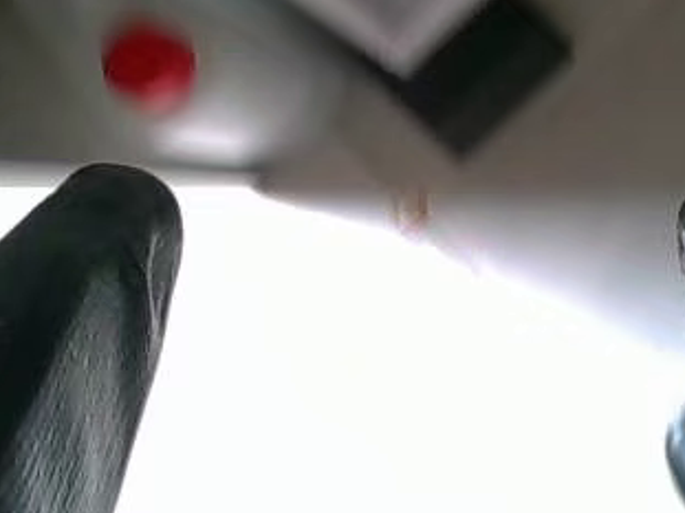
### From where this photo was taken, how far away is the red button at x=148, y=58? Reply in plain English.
In camera coordinates, the red button at x=148, y=58 has a depth of 42.9 cm.

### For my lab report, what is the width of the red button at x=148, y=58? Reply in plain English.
For the red button at x=148, y=58, the width is 4.7 cm.

